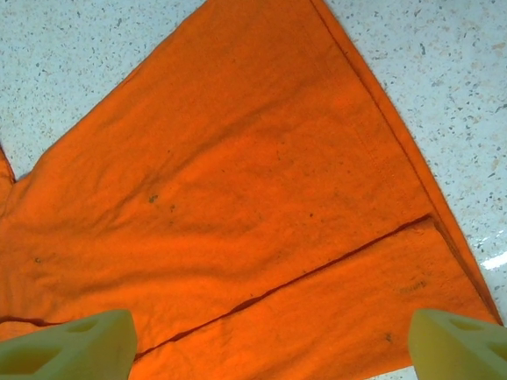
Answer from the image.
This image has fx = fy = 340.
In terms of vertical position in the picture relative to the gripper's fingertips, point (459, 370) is further down.
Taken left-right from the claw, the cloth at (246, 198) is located 2cm to the left.
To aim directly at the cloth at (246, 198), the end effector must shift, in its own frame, down.
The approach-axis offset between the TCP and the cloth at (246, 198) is 20cm.
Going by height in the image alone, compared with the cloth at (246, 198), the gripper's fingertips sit lower.
